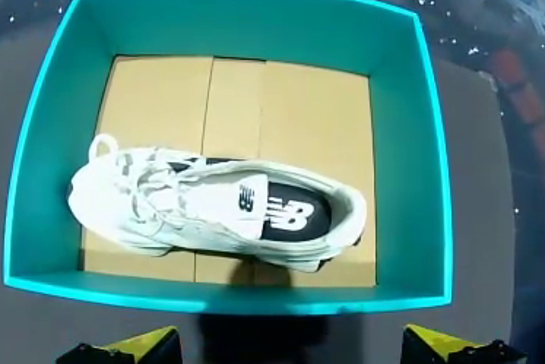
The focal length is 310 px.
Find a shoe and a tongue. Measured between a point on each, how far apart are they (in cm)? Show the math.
Shoe: at (149, 199), depth ≈ 23.9 cm
Tongue: at (234, 202), depth ≈ 24.5 cm
Difference across the image ≈ 7.2 cm
Depth difference = 24.5 - 23.9 = 0.6 cm
Straight-line distance = √(difference across the image² + depth difference²) = √(7.2² + 0.6²) = 7.2 cm
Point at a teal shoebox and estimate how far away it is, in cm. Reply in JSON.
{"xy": [253, 19], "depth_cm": 28.7}
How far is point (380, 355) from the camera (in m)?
0.355
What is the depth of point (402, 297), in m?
0.235
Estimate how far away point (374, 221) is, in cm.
36.6
